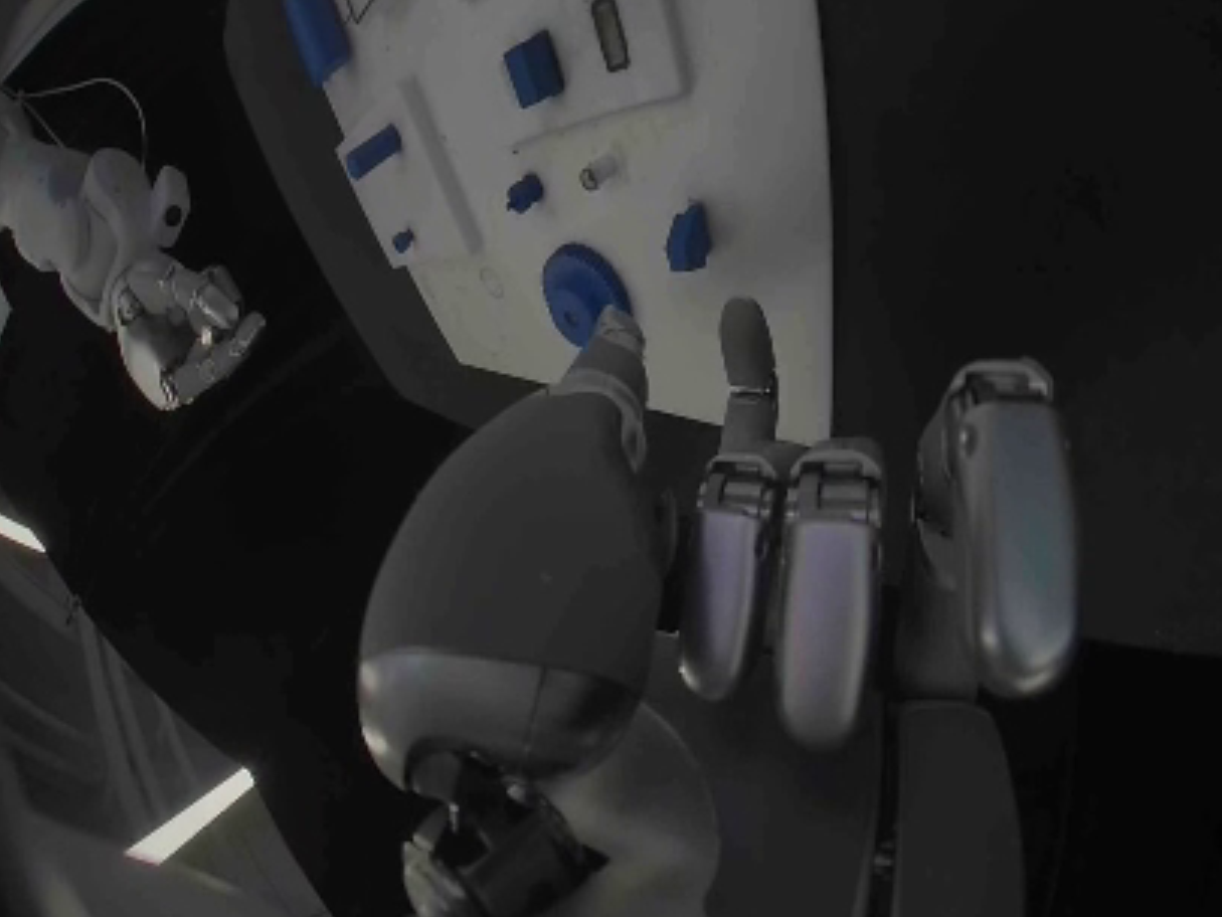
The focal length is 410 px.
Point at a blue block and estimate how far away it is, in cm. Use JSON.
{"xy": [529, 61], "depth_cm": 14.2}
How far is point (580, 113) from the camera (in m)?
0.165
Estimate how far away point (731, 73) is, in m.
0.134
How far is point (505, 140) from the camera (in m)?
0.193
